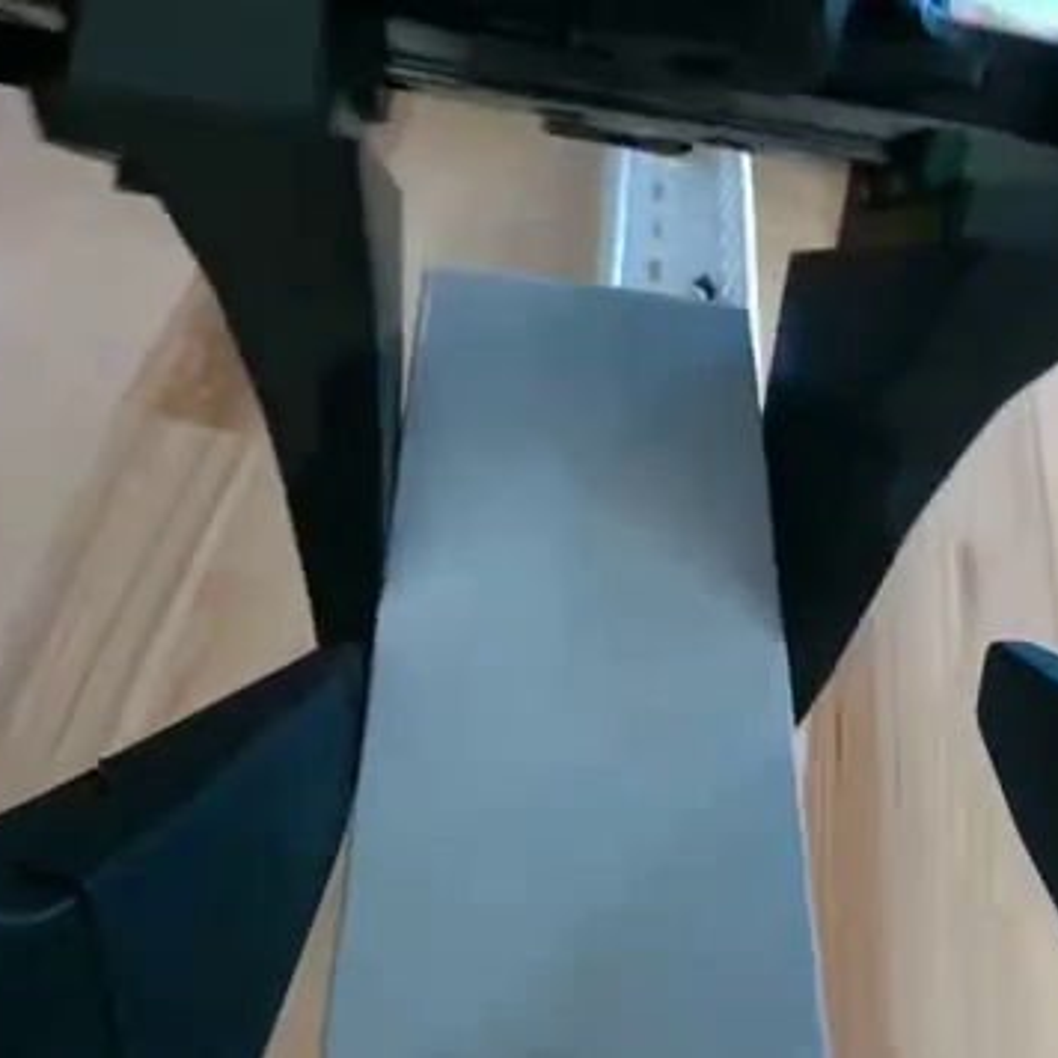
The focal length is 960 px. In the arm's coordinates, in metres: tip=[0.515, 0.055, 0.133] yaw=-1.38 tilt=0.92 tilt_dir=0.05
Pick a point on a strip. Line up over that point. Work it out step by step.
Strip: at (578, 536)
Spot straight below the gripper: (713, 691)
Offset right in the picture ≈ -0.016 m
Offset up in the picture ≈ 0.016 m
Picture right, in the arm's axes = (cos(yaw), sin(yaw)) = (cos(-1.38), sin(-1.38)) = (0.190, -0.982)
Picture up, in the arm's axes = (-sin(yaw), cos(yaw)) = (0.982, 0.190)
Move = offset right * picture right + offset up * picture up = -0.016 * (0.190, -0.982) + 0.016 * (0.982, 0.190) = (0.013, 0.019) m
New position = tip + move = (0.515, 0.055) + (0.013, 0.019) = (0.528, 0.074) m
Length of the move = sqrt(0.013^2 + 0.019^2) = 0.023 m
Already lined up (within 0.02 m)? 0.023 >= 0.02, so no
